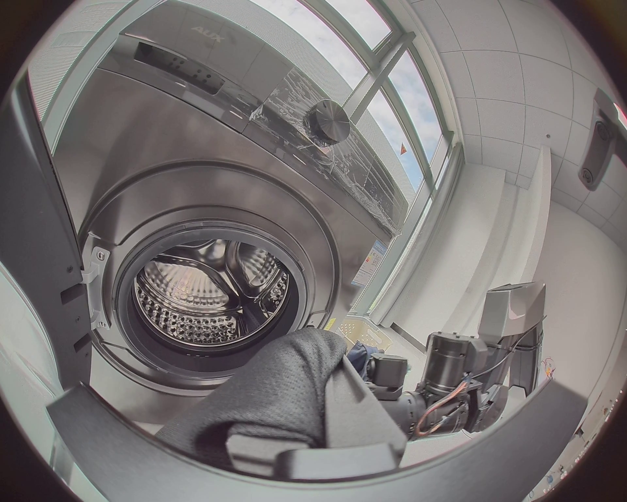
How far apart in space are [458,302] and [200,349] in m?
2.402

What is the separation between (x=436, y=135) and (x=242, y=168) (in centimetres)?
237.6

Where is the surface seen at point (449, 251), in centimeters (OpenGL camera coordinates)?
(168.8, -0.8, -173.7)

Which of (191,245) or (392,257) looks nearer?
(191,245)

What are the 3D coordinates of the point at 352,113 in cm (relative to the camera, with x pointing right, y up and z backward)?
(25.1, 86.7, -87.5)

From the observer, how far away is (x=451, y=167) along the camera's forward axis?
5.516ft

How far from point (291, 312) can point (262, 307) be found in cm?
28.6

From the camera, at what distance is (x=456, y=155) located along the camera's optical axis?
163.3 centimetres

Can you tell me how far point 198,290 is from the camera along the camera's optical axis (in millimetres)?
474

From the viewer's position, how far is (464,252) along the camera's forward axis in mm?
1613

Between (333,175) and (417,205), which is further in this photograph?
(417,205)

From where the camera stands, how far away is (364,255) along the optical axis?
0.349 meters

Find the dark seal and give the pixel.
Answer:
[124,294]

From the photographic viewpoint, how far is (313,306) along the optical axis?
342mm

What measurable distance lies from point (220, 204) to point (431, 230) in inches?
89.72

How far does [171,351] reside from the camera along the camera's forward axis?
0.796ft

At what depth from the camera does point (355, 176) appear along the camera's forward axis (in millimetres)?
248

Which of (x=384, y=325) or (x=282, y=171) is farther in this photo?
(x=384, y=325)
